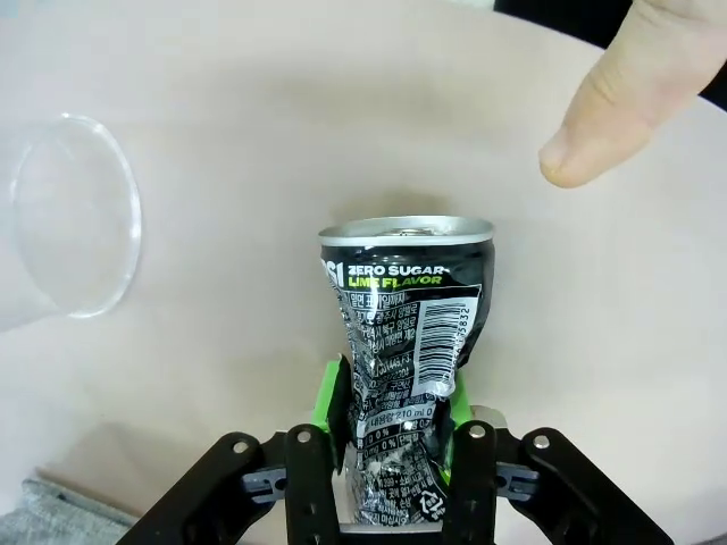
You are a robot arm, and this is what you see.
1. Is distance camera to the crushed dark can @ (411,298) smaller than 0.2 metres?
Yes.
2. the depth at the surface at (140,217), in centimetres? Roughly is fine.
About 15 centimetres from the camera.
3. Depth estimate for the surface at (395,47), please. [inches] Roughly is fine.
5 inches.
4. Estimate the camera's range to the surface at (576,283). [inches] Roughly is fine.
Depth: 6 inches.
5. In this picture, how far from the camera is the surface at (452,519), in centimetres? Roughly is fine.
The surface at (452,519) sits about 7 centimetres away.
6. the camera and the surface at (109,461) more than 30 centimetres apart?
No.
